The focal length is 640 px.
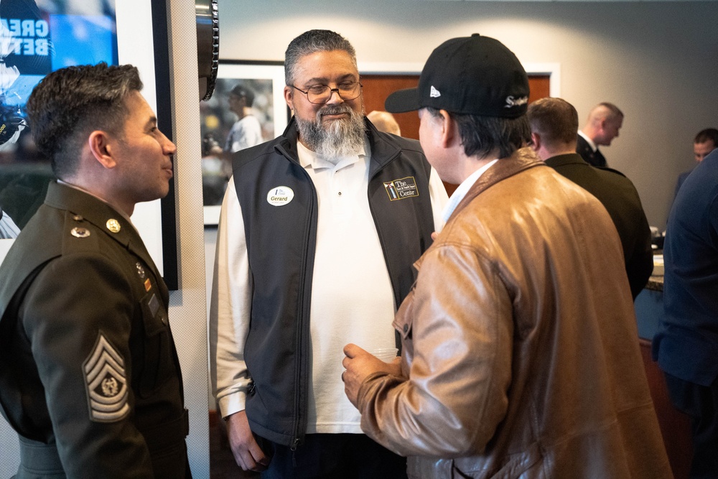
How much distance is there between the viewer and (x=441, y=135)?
4.01ft

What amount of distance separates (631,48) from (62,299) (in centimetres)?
579

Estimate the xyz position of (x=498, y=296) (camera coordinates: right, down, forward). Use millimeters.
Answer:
(227, 93, 1037)

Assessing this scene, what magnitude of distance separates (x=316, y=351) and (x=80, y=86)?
83 centimetres

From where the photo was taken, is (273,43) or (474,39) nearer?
(474,39)

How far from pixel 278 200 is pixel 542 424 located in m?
0.91

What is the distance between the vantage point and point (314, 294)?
5.37 ft

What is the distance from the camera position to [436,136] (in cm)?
124

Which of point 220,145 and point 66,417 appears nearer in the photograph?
point 66,417

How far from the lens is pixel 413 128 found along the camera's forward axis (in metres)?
5.38

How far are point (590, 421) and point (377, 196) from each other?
2.64 feet

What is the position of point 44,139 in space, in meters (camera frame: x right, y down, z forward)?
(-0.61, -0.19, 1.23)

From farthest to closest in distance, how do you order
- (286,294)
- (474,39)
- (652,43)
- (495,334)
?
1. (652,43)
2. (286,294)
3. (474,39)
4. (495,334)

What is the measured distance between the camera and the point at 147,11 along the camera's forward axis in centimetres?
173

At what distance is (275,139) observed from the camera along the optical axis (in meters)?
1.81

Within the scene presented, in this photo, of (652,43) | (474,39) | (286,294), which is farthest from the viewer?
(652,43)

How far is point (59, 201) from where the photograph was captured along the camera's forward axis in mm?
1208

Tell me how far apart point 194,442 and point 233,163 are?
0.83 m

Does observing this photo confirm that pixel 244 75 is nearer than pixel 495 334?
No

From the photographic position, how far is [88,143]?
124 cm

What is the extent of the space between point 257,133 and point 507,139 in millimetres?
3860

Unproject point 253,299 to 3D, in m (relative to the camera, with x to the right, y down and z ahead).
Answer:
(-0.28, 0.16, 1.70)

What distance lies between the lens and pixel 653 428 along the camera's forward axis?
1226mm
